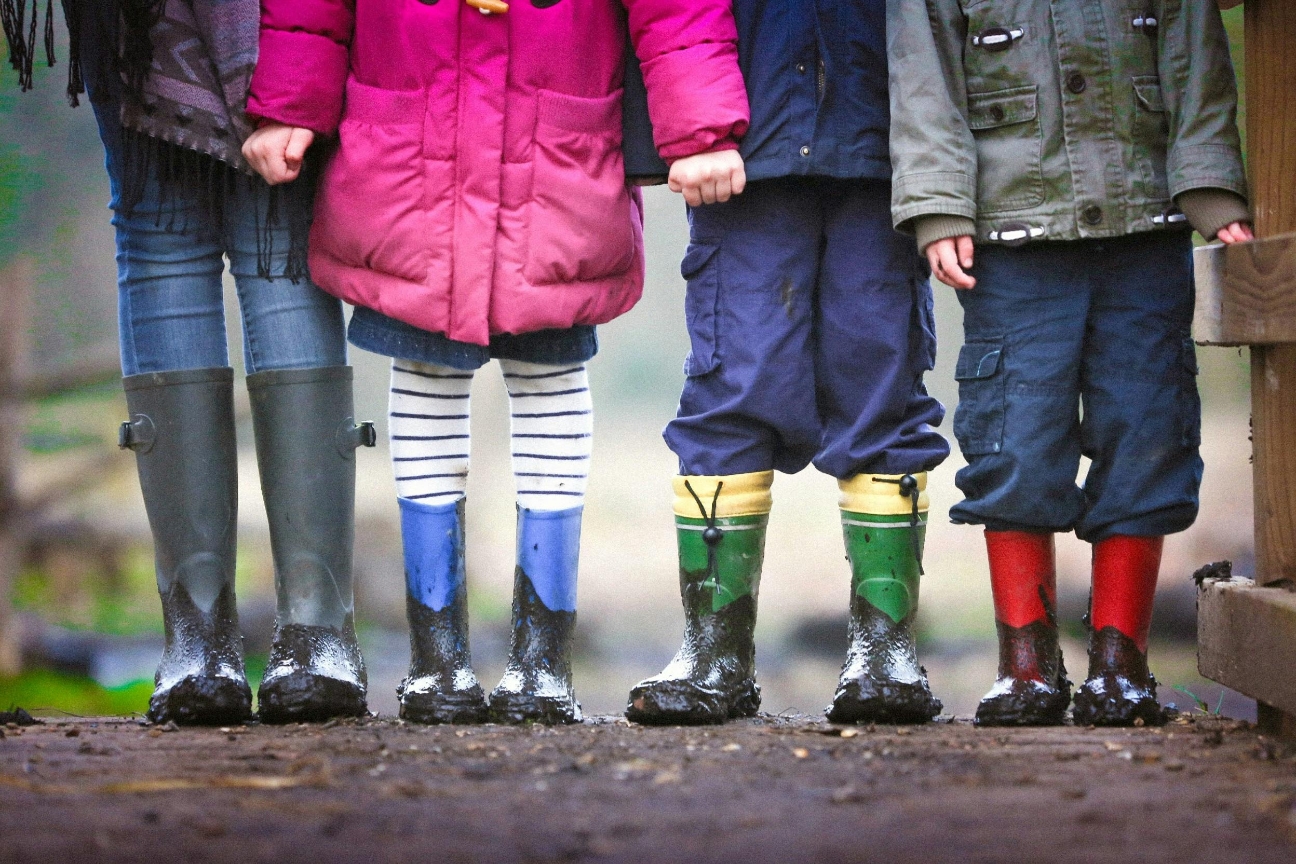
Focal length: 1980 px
The blue rubber boot near (x=438, y=617) sits 1.7 m from the camera.
Measured in 3D, the distance from the muddy boot near (x=191, y=539) to the red rubber boot near (x=1025, y=632) is 0.7 m.
The green rubber boot near (x=712, y=606) sits 1.7 m from the camera.
The camera is separated from the muddy boot near (x=191, y=539) by 1.7 m.
The camera sees the grey rubber boot near (x=310, y=540) at a depth of 1.7 m.
The red rubber boot near (x=1025, y=632) lies at roughly 1.7 m from the camera.
